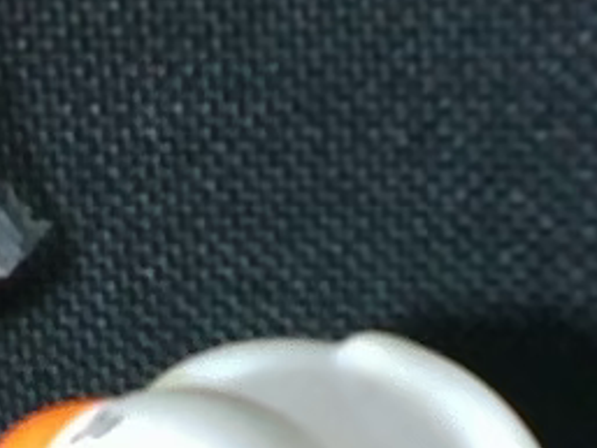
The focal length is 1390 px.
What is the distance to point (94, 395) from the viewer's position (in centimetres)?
14.8

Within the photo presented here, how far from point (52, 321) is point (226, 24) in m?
0.036

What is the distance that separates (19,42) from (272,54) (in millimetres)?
26

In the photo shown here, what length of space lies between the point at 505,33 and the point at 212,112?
3.0cm

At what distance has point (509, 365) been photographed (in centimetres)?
14.2

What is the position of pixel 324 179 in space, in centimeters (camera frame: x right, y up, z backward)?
(0.3, 0.4, -14.2)

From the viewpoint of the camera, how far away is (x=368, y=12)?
0.457ft

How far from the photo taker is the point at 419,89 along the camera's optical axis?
0.140 m

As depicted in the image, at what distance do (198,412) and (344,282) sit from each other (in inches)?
2.12

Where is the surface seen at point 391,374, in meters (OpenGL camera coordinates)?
(0.007, -0.011, -0.103)

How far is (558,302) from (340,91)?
0.100 feet

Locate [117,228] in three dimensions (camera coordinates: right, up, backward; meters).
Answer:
(-0.019, 0.000, -0.144)

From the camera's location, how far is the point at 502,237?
14.0 centimetres

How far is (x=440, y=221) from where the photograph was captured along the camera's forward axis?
141mm

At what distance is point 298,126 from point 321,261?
0.54 inches

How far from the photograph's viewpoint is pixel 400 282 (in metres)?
0.142

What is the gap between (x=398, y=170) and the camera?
0.141 m

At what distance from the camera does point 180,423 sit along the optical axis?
89mm
